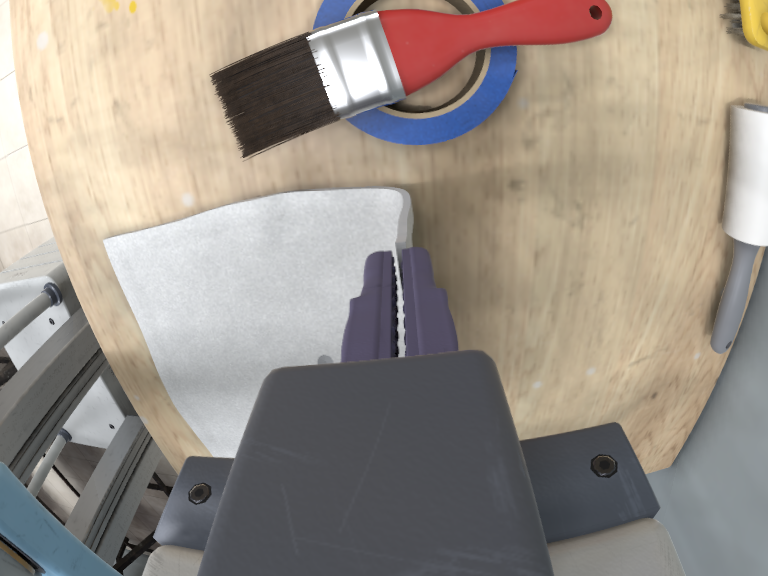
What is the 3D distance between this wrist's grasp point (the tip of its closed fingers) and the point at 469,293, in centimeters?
12.9

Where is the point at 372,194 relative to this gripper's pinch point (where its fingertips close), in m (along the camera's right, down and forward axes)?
(-0.014, -0.050, 0.076)

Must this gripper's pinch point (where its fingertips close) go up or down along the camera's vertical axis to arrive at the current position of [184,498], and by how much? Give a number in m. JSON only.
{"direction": "down", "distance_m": 0.045}

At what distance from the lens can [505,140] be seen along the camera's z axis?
0.756ft

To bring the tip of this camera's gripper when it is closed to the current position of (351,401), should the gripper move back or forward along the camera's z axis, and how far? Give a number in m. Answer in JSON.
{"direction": "back", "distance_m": 0.124}

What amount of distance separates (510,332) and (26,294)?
0.913 meters

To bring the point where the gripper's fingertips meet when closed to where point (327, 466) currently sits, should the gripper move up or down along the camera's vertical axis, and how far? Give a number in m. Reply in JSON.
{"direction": "down", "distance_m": 0.027}

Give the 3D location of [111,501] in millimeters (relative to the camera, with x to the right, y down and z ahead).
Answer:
(-506, 396, 540)

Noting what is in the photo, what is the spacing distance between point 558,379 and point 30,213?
184.0 centimetres

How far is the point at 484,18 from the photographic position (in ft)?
0.538

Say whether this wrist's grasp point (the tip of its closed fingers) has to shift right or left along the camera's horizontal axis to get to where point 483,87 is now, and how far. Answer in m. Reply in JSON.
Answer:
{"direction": "right", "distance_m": 0.048}

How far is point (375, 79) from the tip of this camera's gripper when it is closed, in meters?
0.096

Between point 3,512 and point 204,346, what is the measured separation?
24.2 cm

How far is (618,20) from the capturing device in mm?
185

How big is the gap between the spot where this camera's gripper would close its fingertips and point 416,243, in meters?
0.101

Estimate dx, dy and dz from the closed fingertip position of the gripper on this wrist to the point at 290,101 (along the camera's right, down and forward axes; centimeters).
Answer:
(-5.4, -8.7, 1.6)

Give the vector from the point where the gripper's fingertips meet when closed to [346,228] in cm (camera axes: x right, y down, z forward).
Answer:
(-3.1, -3.0, 8.9)

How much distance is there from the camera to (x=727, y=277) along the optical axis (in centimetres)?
27.1

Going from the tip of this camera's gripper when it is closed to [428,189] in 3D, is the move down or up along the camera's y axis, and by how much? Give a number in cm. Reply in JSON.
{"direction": "up", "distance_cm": 5.4}

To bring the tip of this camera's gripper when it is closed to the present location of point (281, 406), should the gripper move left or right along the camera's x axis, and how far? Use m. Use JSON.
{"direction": "left", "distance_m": 0.019}
